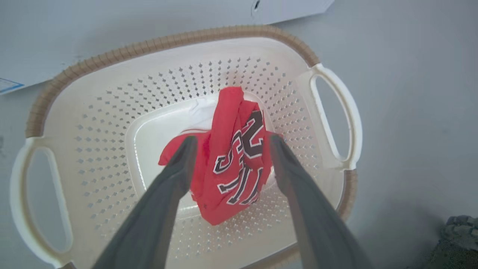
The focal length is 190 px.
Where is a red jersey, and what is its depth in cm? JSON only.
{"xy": [231, 157], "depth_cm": 23.9}
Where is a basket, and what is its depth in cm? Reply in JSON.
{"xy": [112, 112], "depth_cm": 25.4}
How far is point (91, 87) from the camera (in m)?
0.197
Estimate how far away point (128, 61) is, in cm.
18.8
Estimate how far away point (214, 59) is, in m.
0.229
